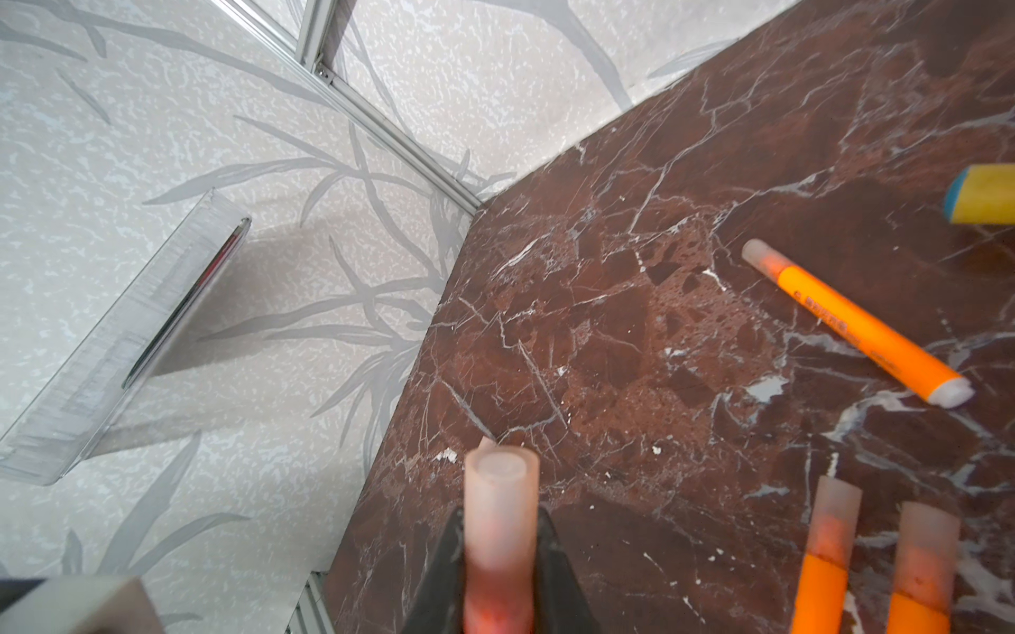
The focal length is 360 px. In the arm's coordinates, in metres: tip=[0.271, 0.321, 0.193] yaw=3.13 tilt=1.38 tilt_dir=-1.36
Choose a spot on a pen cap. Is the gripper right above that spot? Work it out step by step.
Pen cap: pixel (500, 489)
Where the gripper would land: (764, 614)
Offset right in the picture: about 0.027 m, ignoring height (the point only appears left of the landing spot because of the viewpoint)
Offset up in the picture: about -0.006 m, ignoring height (the point only appears above the landing spot because of the viewpoint)
Picture right, in the arm's axes = (cos(yaw), sin(yaw)) = (cos(3.13), sin(3.13)) = (-1.000, 0.012)
Picture up, in the arm's axes = (-sin(yaw), cos(yaw)) = (-0.012, -1.000)
Move = offset right * picture right + offset up * picture up = 0.027 * (-1.000, 0.012) + (-0.006) * (-0.012, -1.000) = (-0.027, 0.006) m
New position = tip + move = (0.271, 0.321) + (-0.027, 0.006) = (0.244, 0.327) m
Length of the move = sqrt((-0.027)^2 + 0.006^2) = 0.028 m
Lined up (within 0.02 m)? 0.028 >= 0.02, so no
